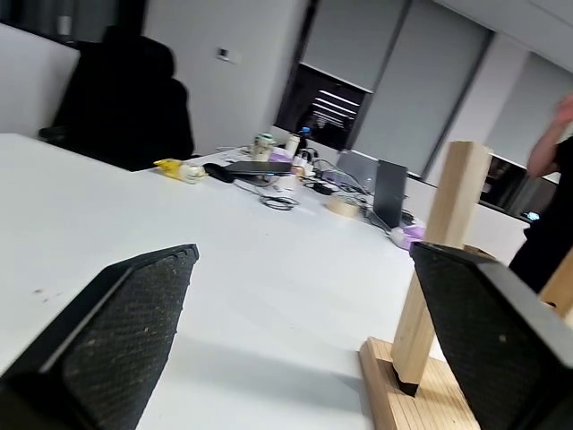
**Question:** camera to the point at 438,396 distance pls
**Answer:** ~0.245 m

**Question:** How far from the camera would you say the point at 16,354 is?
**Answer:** ~0.174 m

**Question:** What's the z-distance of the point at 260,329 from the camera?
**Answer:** ~0.281 m

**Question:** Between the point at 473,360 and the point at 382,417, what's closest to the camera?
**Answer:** the point at 473,360

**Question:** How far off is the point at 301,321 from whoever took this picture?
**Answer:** ~0.317 m

